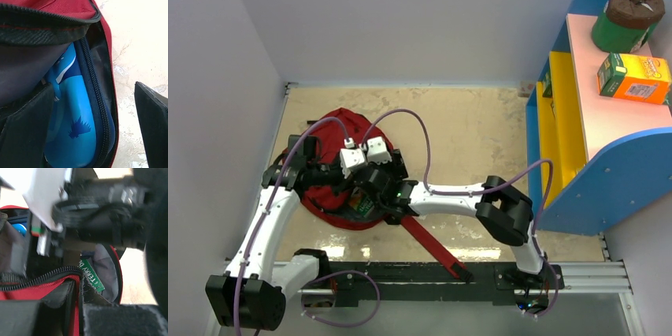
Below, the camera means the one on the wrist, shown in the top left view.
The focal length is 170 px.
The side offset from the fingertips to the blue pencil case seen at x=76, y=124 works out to 1.2 centimetres left.
